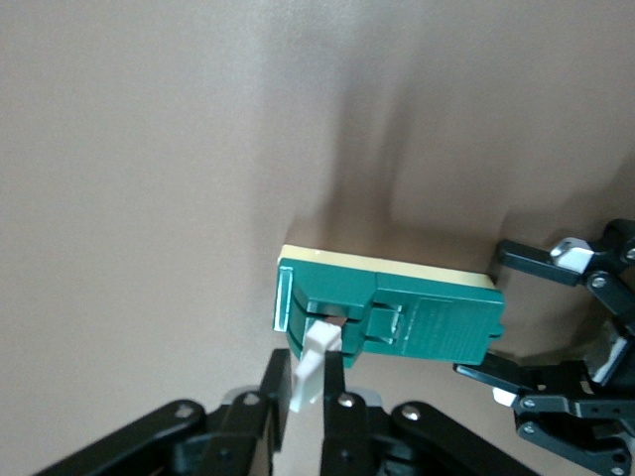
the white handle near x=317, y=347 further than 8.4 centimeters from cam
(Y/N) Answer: Y
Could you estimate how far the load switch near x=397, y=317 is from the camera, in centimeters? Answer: 19.7
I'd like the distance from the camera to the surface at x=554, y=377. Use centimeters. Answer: 21.7
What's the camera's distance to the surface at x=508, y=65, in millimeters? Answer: 173
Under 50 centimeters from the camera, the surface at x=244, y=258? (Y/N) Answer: Y
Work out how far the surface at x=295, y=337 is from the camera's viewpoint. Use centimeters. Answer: 19.5
